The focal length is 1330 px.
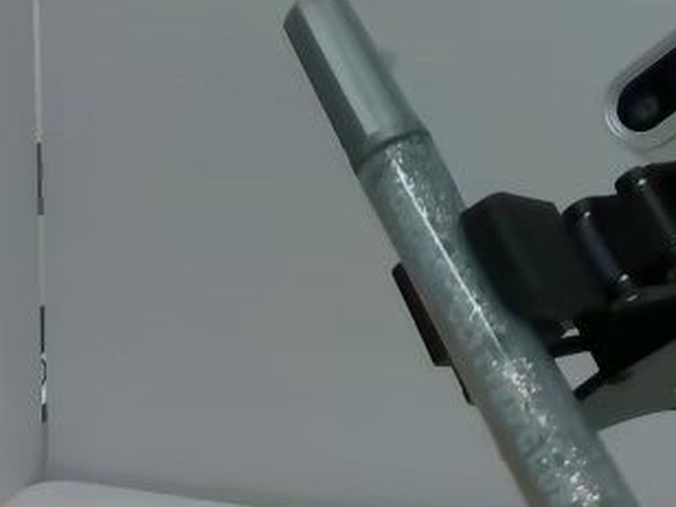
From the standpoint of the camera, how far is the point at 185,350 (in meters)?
0.798

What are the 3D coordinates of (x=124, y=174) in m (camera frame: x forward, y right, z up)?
(0.785, -0.127, 0.047)

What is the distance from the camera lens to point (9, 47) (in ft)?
2.480

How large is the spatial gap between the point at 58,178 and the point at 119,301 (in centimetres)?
8.4

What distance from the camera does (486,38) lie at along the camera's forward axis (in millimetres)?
724

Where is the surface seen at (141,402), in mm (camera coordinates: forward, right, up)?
(811, -119, -92)

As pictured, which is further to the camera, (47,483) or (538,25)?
(47,483)

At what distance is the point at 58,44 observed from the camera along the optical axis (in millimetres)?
778

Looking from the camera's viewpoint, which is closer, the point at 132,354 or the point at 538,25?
the point at 538,25

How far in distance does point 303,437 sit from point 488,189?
0.183m

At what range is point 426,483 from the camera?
0.781 metres

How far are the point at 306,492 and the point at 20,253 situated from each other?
0.727 feet

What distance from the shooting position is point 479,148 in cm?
73.7

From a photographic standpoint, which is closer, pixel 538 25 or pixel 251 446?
pixel 538 25

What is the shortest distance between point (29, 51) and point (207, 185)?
0.134 m

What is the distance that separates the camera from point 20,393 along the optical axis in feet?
2.618

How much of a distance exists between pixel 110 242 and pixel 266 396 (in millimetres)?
131

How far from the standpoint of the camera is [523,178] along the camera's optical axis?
0.734m

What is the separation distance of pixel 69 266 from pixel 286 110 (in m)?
0.168

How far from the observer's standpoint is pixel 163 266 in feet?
2.593

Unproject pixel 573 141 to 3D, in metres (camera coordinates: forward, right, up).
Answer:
(0.725, 0.123, 0.059)
